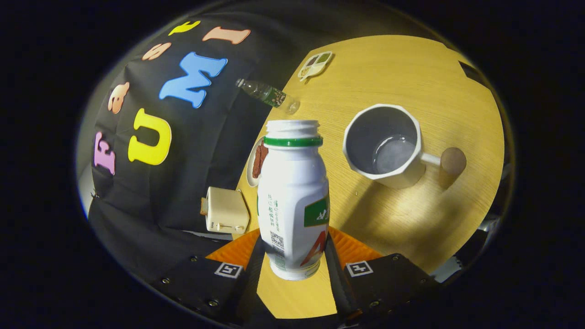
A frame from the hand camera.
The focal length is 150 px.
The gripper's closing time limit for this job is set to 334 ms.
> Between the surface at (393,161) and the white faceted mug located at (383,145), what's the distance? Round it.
approximately 3 cm
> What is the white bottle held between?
The gripper's fingers
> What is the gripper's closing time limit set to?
334 ms
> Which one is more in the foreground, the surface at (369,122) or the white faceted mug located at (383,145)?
the surface at (369,122)
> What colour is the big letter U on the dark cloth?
Yellow
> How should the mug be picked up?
Grip it by its handle and keep it upright.
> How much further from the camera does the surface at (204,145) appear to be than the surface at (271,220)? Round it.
approximately 55 cm
